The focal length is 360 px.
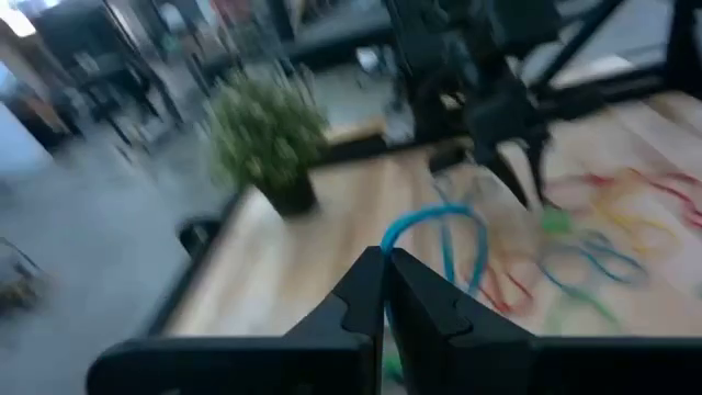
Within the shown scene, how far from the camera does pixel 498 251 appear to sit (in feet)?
1.264

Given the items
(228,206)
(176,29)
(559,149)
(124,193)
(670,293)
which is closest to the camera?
(670,293)

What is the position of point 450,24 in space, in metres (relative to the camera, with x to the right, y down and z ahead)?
(0.101, -0.185, 0.370)

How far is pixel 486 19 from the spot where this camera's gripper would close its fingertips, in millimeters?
301

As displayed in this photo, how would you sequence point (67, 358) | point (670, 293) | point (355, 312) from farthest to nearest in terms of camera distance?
point (67, 358) → point (670, 293) → point (355, 312)

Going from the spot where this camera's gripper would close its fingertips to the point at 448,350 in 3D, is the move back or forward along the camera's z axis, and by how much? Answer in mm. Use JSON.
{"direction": "back", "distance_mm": 52}

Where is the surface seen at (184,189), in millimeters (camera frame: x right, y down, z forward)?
(-1397, -95, 2921)

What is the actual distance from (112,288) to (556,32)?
2.505 metres

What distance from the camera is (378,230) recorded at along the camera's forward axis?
47.7cm

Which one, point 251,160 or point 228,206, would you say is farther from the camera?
point 228,206

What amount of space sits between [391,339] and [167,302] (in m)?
0.312

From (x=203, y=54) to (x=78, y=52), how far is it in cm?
128.7

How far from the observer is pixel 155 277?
2057 millimetres

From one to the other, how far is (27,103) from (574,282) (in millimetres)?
5360

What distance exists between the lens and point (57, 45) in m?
3.568

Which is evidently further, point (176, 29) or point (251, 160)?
point (176, 29)

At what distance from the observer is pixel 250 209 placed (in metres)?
0.631

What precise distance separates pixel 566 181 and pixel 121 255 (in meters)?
2.694

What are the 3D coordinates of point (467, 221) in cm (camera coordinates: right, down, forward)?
(14.0, 2.5, 43.8)

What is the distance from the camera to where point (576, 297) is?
1.042 feet

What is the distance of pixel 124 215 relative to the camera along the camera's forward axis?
2.867 metres

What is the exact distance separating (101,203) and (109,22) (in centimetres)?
180.1

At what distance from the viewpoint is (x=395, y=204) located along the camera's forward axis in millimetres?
509

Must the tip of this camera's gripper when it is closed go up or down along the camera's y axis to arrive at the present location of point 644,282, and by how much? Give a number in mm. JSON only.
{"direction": "down", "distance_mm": 53}

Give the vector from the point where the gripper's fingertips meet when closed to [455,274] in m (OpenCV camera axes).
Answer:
(0.099, 0.060, 0.270)

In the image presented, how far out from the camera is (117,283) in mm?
2120
